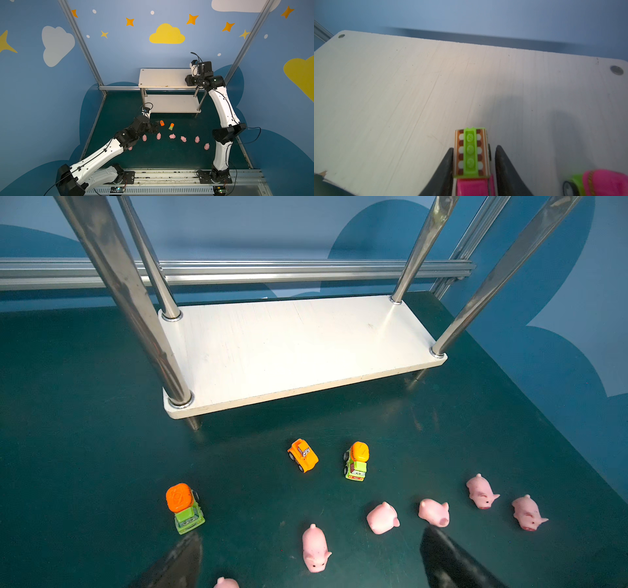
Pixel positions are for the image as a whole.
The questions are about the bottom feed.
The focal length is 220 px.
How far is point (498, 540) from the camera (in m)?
0.341
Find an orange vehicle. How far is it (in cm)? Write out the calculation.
Pixel: (302, 456)
Edge pixels: (293, 442), (313, 468)
Size in pixels = sqrt((313 - 293)^2 + (468 - 442)^2) = 33 px
True size ≈ 4.6 cm
Distance = focal length * true size / size in pixels = 220 * 4.6 / 33 = 30.7 cm
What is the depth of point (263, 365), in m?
0.336
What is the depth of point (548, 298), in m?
0.497
